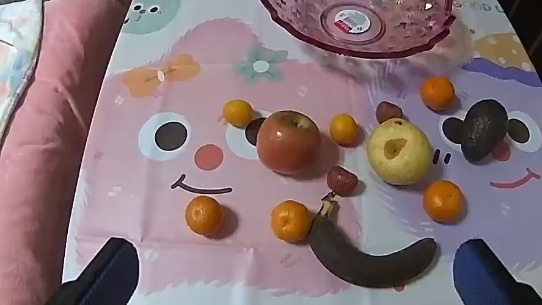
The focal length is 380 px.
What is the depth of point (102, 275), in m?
0.087
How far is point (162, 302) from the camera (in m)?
0.336
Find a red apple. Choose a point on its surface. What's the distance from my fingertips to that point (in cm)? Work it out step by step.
Where the fingertips would meet: at (291, 234), depth: about 13.1 cm
Red apple: at (288, 139), depth: about 37.3 cm
Ahead = object depth - fingertip depth = 37.3 - 13.1 = 24.2 cm
Right of the fingertips: about -0.3 cm
Down from the fingertips: about -3.2 cm
Total distance = sqrt(ahead^2 + right^2 + down^2) = sqrt(24.2^2 + (-0.3)^2 + (-3.2)^2) = 24.4 cm
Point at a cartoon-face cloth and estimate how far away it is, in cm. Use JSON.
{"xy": [142, 81], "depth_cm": 48.0}
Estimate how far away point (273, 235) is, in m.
0.377
